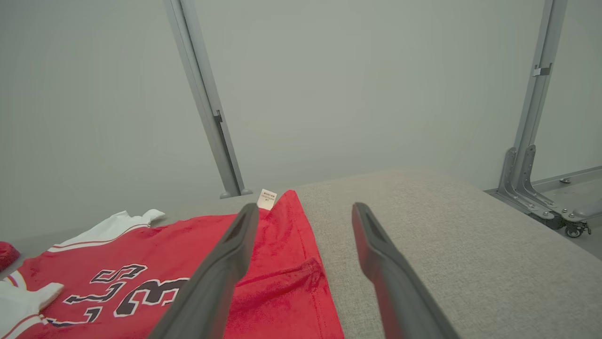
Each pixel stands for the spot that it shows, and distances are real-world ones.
[request] How much is the distance from the spot at pixel (431, 161) to the spot at pixel (490, 165)?
[reply] Approximately 23.1 centimeters.
[request] Estimate the real-world distance between the spot at pixel (297, 56) and the spot at pixel (417, 112).
[reply] Approximately 39.9 centimeters.
[request] Quick one: depth of the spot at pixel (490, 165)?
[reply] Approximately 81.2 centimeters.
[request] How much distance lies between the spot at pixel (519, 287) and the spot at pixel (305, 139), point to point?
[reply] Approximately 60.4 centimeters.
[request] i need the depth for the spot at pixel (417, 112)
[reply] Approximately 71.6 centimeters.
[request] Compare the spot at pixel (241, 124) with the spot at pixel (519, 287): which one is closer to the camera?
[reply] The spot at pixel (519, 287).
[request] please estimate depth for the spot at pixel (431, 161)
[reply] Approximately 78.6 centimeters.
